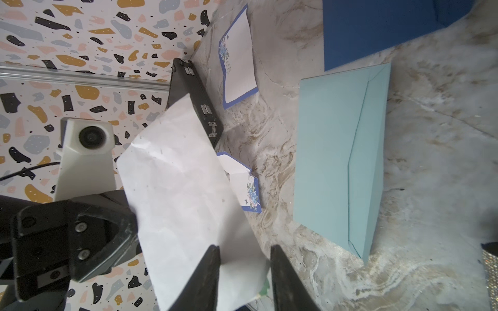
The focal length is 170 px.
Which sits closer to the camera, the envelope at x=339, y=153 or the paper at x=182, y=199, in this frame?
The paper
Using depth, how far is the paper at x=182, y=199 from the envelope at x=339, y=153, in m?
Approximately 0.211m
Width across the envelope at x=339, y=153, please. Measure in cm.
Approximately 11.5cm
